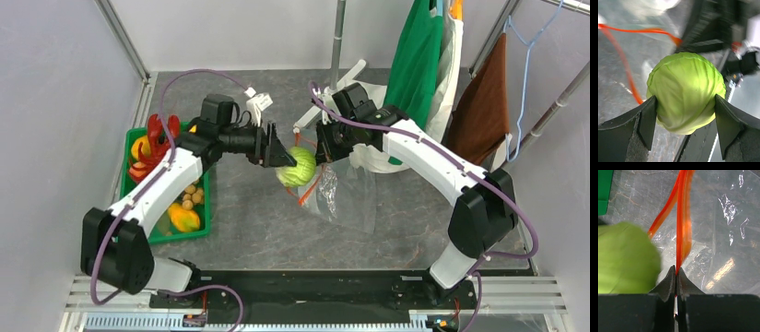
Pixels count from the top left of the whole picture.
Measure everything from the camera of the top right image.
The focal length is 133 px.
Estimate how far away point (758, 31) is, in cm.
71.5
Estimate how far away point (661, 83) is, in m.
0.133
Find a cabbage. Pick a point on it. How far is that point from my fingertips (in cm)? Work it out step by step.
Where the fingertips would meet: pixel (686, 98), depth ~ 14.9 cm
Cabbage: pixel (685, 91), depth ~ 12.6 cm
Forward = object depth - fingertip depth = 12.6 - 14.9 = -2.3 cm
Right of the fingertips ~ 0.0 cm
Down from the fingertips ~ -0.9 cm
Straight-line distance = sqrt(forward**2 + right**2 + down**2) = sqrt((-2.3)**2 + 0.0**2 + (-0.9)**2) = 2.5 cm
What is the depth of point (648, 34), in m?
0.353
